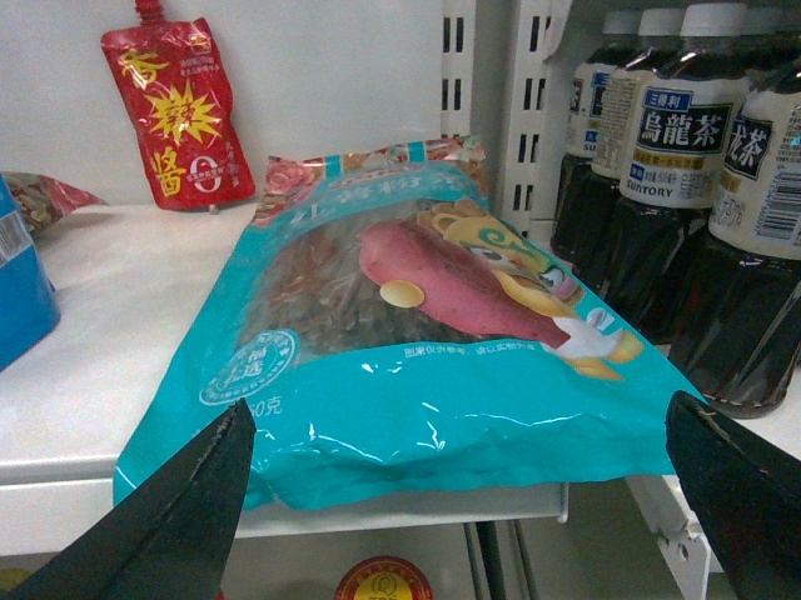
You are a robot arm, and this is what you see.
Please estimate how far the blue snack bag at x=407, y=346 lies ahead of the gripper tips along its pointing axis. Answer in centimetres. 8.7 centimetres.
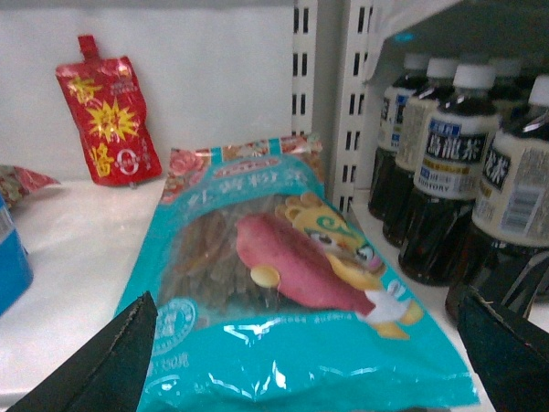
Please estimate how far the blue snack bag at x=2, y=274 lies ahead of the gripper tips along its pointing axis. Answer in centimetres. 15.6 centimetres.
